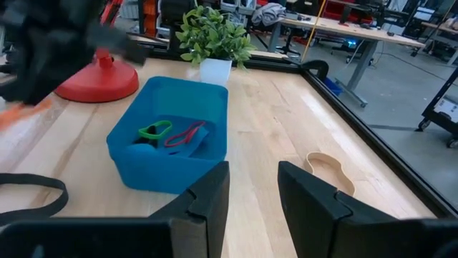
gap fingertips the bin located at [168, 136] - 0.269 metres
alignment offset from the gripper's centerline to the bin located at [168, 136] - 0.106 metres to the left, then 0.077 metres down
